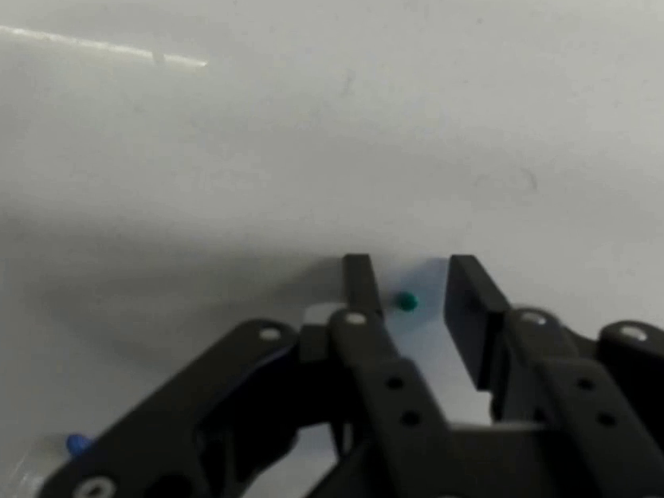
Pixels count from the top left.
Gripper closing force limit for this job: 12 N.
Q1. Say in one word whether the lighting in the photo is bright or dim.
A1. Dim

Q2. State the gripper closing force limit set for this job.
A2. 12 N

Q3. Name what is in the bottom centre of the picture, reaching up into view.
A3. A black robot gripper

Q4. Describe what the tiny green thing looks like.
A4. A small round bead or pellet

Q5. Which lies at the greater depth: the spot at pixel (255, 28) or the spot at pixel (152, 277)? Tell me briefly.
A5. The spot at pixel (152, 277) lies farther out.

